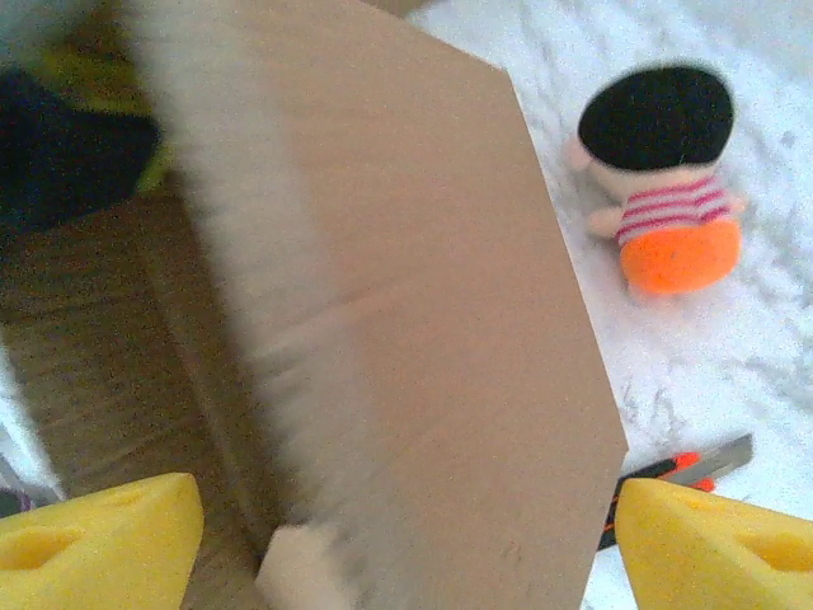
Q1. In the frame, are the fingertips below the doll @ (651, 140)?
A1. Yes.

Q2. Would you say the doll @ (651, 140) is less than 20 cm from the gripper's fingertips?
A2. No.

